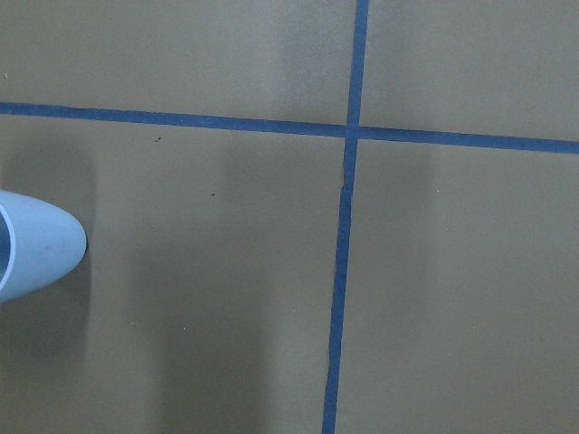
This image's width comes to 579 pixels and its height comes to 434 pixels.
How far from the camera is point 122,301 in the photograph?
0.345m

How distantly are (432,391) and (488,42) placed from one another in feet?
0.936

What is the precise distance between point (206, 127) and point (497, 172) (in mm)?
239

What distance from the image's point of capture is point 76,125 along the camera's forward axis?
350 millimetres

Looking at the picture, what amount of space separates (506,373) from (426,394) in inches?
2.57

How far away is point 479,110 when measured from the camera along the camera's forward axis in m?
0.339

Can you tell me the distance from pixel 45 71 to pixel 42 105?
0.029 metres

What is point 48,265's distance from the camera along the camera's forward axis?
0.924 feet

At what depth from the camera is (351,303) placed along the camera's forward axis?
0.338 meters

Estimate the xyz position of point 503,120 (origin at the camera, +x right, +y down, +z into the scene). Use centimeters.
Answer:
(17.2, -7.7, 33.9)

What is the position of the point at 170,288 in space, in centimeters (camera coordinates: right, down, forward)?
(-9.9, 6.0, 34.4)

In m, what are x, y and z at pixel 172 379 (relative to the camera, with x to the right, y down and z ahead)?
(-0.096, 0.134, 0.341)

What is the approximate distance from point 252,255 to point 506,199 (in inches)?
8.25

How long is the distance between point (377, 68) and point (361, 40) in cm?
2.7

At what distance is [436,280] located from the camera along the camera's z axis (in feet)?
1.104

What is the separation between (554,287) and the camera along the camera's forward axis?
33.3cm

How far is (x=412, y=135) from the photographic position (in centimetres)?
34.1

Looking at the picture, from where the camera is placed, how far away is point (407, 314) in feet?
1.104
